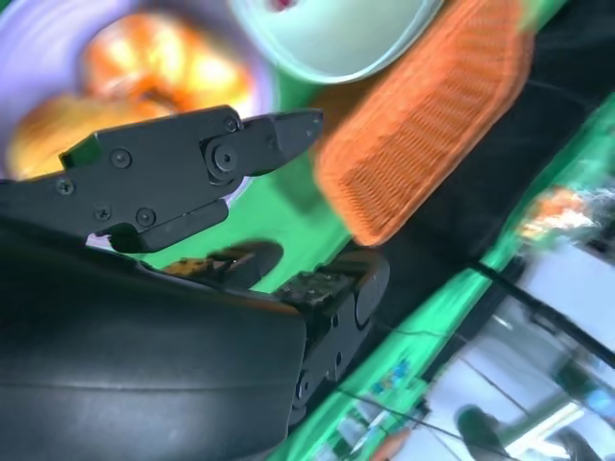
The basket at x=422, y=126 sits 465 millimetres from the camera.
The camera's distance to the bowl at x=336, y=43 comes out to 293 millimetres.
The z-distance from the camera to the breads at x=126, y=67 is 216 millimetres.
